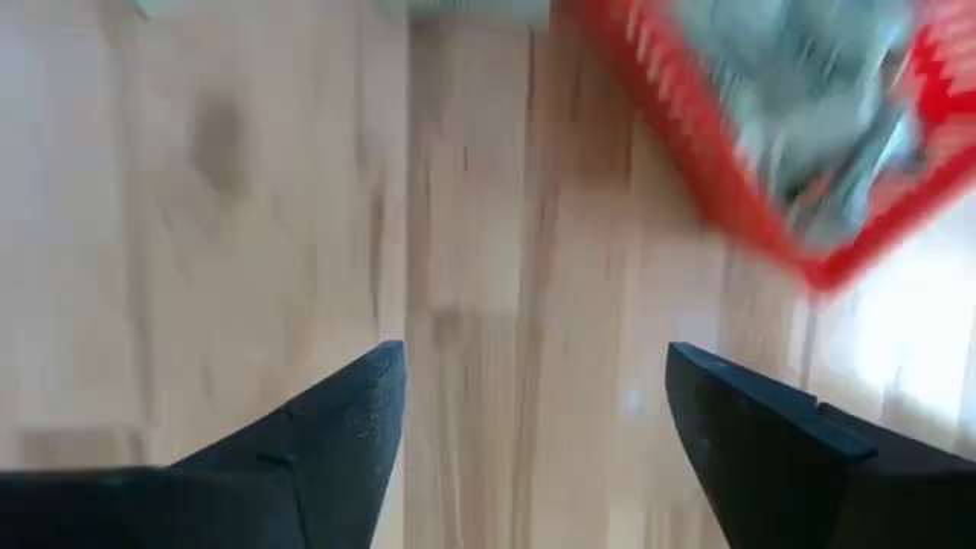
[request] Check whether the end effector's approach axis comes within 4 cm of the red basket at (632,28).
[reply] no
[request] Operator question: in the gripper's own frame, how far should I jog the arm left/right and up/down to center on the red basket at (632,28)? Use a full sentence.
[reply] To line the gripper up with the red basket at (632,28) in its own frame, it should move 1.5 in to the right and 3.0 in up.
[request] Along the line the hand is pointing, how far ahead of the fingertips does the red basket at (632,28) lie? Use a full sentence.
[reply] Along the tool axis, the red basket at (632,28) sits beyond the tool tip by 3.9 in.
